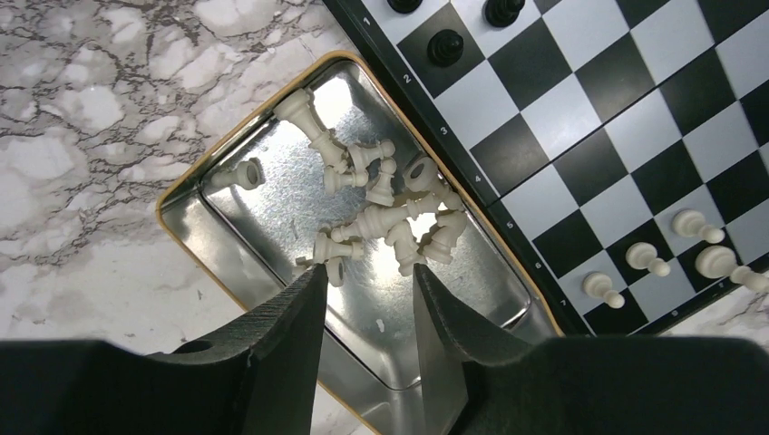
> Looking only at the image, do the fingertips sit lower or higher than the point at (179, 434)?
In the image, the fingertips appear higher than the point at (179, 434).
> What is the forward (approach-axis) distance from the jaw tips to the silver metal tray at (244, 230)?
6.0 cm more.
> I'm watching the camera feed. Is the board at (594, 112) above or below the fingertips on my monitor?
The board at (594, 112) appears above the fingertips in the picture.
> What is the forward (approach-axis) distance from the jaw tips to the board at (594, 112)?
Around 8.9 cm forward.
